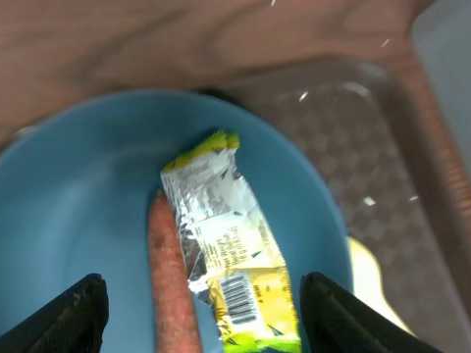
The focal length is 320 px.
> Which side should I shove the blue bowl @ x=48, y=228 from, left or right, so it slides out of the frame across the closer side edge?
right
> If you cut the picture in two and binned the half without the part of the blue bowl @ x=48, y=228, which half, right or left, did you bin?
right
